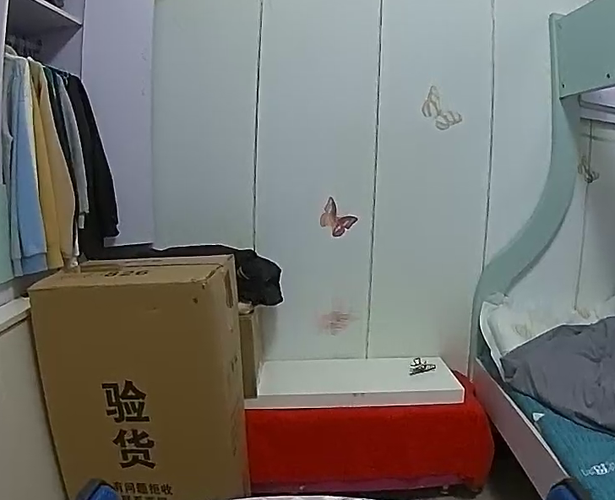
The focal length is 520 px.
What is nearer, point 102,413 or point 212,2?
point 102,413

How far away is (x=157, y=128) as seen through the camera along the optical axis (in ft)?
5.557

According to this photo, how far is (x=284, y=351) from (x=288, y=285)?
0.236 m

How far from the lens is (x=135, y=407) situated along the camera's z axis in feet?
3.553

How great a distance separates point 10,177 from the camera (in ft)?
3.776

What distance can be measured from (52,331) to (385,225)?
1.108 meters

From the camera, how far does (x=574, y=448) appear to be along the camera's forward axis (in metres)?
1.051

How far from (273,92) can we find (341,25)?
1.070 feet

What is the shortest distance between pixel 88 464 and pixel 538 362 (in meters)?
1.261

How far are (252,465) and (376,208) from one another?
3.025 feet

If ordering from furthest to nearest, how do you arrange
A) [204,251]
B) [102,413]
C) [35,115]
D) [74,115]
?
[204,251]
[74,115]
[35,115]
[102,413]

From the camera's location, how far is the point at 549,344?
1456mm

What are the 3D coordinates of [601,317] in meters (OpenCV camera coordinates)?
(1.073, 0.215, 1.682)

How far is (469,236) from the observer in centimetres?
174.7

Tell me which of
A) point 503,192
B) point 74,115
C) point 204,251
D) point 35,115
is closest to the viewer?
point 35,115

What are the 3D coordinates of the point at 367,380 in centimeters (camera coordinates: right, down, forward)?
(18.7, 40.7, 159.6)

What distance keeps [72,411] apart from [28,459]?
157 millimetres

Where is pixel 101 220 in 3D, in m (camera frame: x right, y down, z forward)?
(-0.632, -0.106, 1.529)

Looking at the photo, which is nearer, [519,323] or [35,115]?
[35,115]

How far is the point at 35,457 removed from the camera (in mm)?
1029

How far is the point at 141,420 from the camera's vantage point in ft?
3.571

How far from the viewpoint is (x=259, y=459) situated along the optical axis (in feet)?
4.827

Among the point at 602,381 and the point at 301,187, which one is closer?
the point at 602,381
